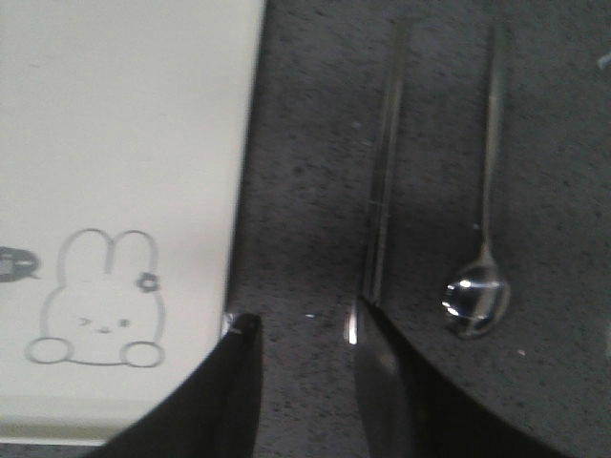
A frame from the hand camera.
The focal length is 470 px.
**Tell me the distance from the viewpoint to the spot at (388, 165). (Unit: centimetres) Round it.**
27 centimetres

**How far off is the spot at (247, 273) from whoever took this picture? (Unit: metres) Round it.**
0.26 metres

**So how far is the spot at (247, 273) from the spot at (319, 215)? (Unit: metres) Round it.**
0.05 metres

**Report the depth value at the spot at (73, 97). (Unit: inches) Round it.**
10 inches

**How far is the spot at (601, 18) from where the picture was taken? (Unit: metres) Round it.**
0.28 metres

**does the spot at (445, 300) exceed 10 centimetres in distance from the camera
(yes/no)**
yes

